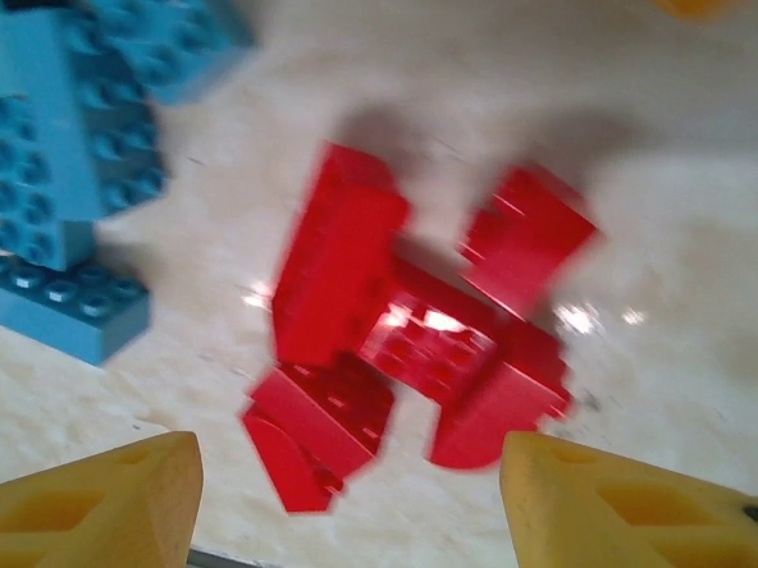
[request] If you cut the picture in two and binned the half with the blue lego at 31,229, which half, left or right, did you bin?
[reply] left
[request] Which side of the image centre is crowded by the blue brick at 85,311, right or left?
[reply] left
